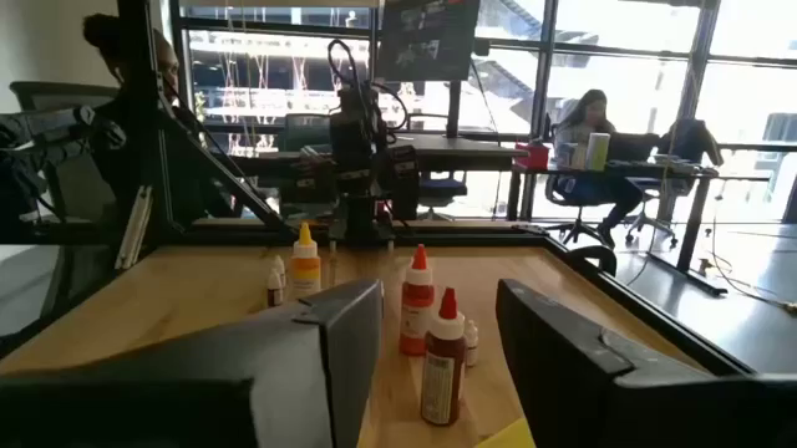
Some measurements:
Fingertip proximity: the yellow-capped bottle near 305,261 or the red-capped bottle near 416,288?

the red-capped bottle

